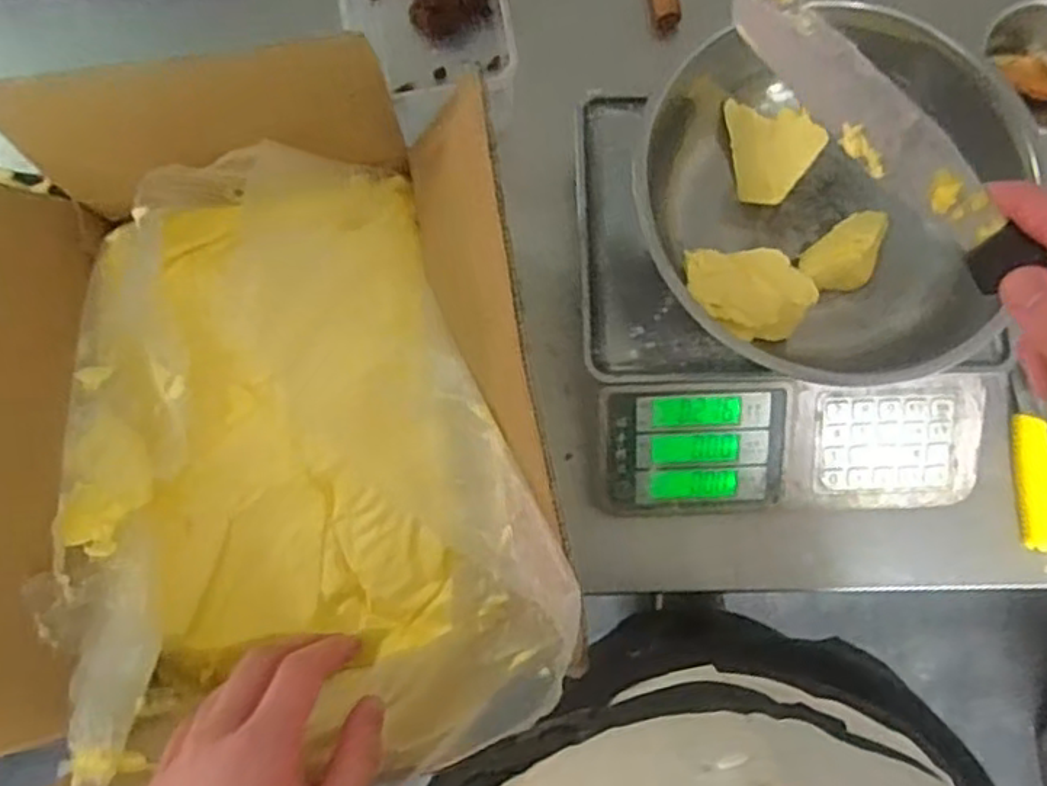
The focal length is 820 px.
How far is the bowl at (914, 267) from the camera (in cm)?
62.2
